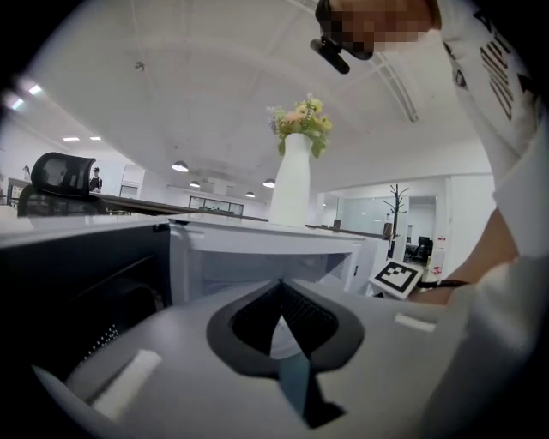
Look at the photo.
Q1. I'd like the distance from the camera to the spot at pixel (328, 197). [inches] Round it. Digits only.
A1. 172

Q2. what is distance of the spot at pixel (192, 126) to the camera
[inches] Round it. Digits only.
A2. 100

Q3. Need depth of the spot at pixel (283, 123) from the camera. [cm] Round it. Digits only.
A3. 29

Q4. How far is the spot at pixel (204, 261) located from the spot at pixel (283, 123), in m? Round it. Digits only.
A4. 0.43

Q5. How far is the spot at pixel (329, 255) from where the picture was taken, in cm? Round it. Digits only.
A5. 28

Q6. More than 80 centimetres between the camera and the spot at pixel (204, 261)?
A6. Nope

